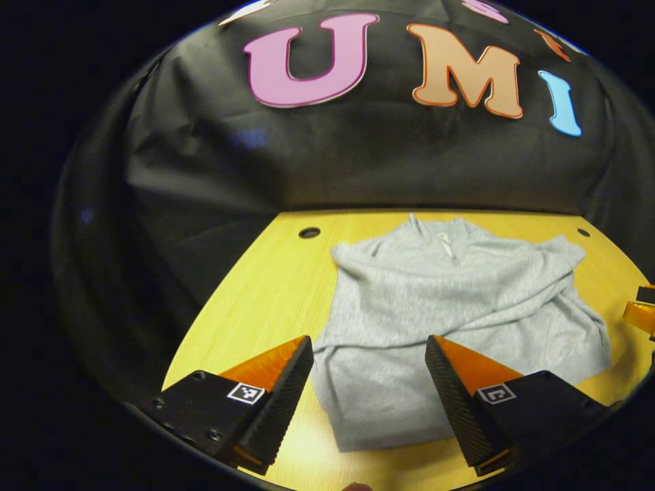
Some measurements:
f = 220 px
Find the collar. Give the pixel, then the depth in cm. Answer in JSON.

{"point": [449, 235], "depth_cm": 39}

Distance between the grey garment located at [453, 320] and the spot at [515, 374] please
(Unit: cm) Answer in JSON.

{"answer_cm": 17}

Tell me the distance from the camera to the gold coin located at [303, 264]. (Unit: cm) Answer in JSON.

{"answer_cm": null}

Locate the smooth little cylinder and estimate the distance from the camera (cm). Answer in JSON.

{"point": null, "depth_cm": null}

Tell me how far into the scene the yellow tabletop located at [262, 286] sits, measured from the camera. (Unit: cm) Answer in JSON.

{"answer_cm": 37}

